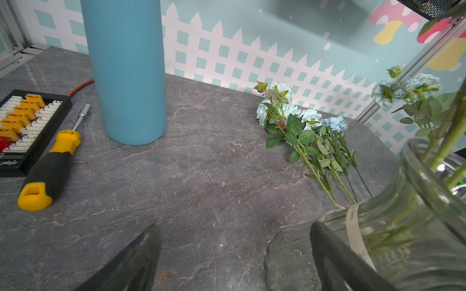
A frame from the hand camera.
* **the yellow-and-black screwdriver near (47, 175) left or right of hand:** left
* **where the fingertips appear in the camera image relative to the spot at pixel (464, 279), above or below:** above
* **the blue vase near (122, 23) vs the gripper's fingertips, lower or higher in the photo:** higher
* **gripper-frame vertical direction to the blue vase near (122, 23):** up
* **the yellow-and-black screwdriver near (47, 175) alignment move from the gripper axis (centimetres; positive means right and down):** [-22, 3]
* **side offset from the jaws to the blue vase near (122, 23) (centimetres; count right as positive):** -12
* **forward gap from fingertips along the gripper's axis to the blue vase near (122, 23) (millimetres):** 139
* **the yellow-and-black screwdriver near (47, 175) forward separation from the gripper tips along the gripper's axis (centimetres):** 9
